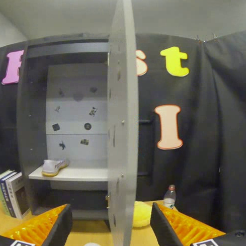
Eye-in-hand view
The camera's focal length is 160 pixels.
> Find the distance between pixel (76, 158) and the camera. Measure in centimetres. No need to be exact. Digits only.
86
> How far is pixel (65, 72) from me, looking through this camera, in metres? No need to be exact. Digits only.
0.87
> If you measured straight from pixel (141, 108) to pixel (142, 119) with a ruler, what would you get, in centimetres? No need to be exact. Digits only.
8
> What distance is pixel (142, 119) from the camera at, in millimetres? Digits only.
1021
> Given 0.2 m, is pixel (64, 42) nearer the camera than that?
no
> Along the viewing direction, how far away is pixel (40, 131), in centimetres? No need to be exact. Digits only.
77
